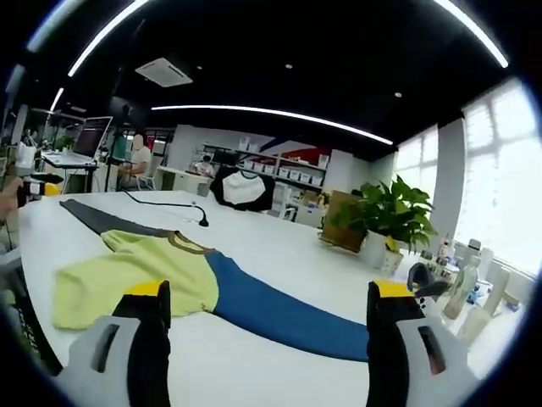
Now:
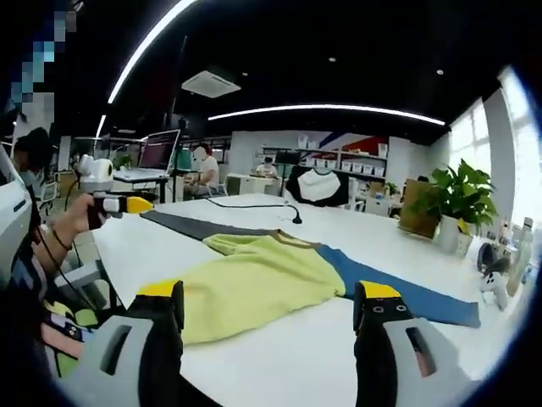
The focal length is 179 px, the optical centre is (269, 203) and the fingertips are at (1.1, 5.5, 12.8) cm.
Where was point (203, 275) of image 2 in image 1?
[81, 268]
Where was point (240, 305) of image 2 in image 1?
[102, 302]
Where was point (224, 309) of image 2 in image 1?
[88, 303]
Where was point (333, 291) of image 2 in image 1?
[200, 305]
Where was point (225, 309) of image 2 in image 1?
[89, 304]
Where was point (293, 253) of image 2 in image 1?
[175, 258]
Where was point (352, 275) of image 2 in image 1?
[235, 289]
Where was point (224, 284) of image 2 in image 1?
[95, 280]
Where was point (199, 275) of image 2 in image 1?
[77, 269]
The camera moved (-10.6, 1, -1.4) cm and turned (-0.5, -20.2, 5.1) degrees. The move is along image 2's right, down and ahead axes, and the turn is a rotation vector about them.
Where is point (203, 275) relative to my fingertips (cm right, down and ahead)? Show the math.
In image 1: (81, 268)
Lens distortion: too large to triangulate
Depth ≈ 24.6 cm
Right of the camera ≈ -10.1 cm
Down from the camera ≈ 11.1 cm
From the fingertips = (right, down, depth) - fingertips = (-10.1, 11.1, 24.6) - (1.1, 5.5, 12.8) = (-11.2, 5.6, 11.8) cm
Would the fingertips close on that exact spot? no
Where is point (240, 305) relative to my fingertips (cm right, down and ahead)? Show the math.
In image 1: (102, 302)
Lens distortion: too large to triangulate
Depth ≈ 19.7 cm
Right of the camera ≈ -3.7 cm
Down from the camera ≈ 12.9 cm
From the fingertips = (right, down, depth) - fingertips = (-3.7, 12.9, 19.7) - (1.1, 5.5, 12.8) = (-4.8, 7.4, 6.9) cm
Would the fingertips close on that exact spot? no
